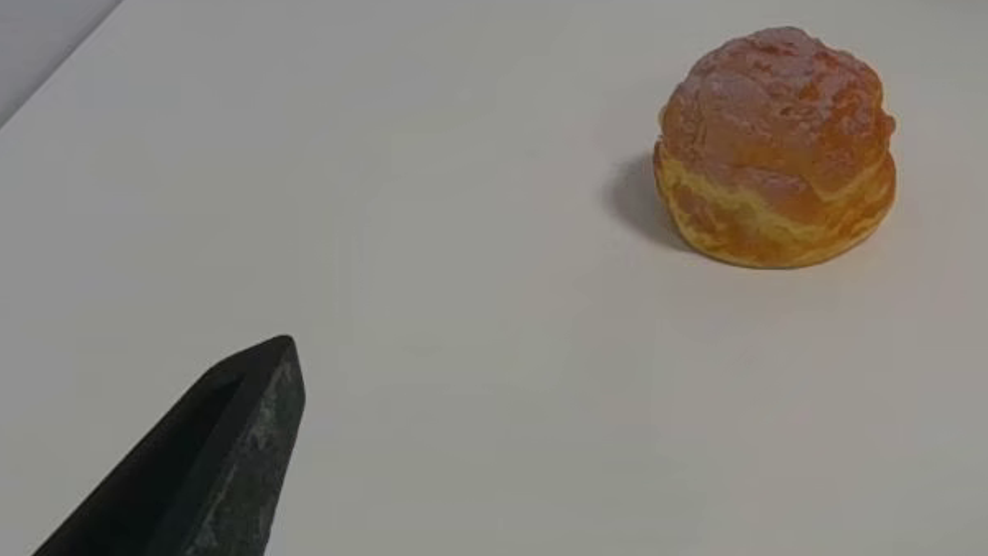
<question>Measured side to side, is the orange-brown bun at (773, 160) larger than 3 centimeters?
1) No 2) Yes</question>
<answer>2</answer>
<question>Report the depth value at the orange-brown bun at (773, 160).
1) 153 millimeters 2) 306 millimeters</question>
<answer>2</answer>
